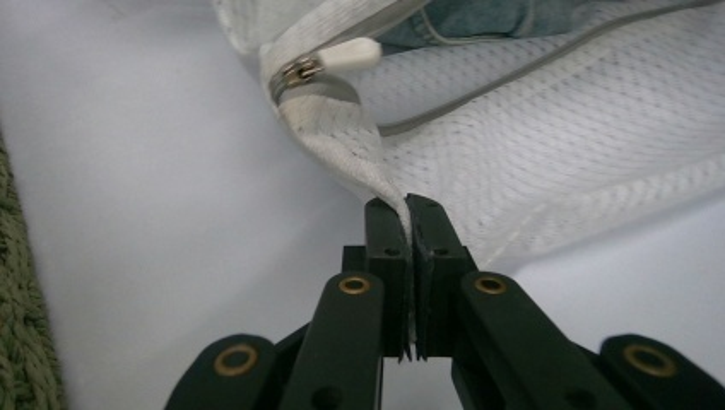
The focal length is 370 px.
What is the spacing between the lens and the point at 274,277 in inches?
5.39

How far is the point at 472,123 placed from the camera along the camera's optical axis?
16.3cm

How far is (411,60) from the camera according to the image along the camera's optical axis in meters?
0.18

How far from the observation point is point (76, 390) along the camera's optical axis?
0.12m

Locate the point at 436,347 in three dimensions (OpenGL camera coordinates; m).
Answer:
(0.016, -0.030, -0.078)

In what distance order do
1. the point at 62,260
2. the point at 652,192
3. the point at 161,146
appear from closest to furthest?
the point at 652,192 → the point at 62,260 → the point at 161,146

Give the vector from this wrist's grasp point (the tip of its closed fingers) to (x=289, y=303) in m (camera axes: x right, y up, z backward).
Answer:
(-0.036, -0.027, -0.018)

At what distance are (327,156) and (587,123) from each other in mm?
125

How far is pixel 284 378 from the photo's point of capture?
6.1cm

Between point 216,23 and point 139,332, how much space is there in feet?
0.59

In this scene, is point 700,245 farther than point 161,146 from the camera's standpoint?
No

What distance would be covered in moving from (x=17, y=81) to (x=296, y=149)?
175mm

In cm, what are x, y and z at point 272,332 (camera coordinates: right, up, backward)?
(-3.1, -4.4, -12.7)

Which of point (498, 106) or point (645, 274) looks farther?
point (498, 106)

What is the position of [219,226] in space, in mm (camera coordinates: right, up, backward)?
(-58, -8, -150)

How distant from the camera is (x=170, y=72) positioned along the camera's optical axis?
201 mm

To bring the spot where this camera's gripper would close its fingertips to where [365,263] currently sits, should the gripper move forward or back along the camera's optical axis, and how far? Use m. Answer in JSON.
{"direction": "back", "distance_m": 0.030}

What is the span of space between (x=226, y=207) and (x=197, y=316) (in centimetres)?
4.5

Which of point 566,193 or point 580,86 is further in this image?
point 580,86

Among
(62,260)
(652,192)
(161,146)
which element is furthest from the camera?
(161,146)

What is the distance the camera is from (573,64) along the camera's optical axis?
0.17 metres

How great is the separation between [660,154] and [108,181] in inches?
9.10

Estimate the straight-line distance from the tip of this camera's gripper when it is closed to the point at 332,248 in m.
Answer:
0.04

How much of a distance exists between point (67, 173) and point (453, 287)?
0.605 feet

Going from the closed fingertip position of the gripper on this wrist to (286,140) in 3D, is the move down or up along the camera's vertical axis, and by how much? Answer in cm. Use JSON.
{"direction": "up", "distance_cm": 3.7}

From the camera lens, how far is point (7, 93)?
0.20 m

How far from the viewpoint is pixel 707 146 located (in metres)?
0.14
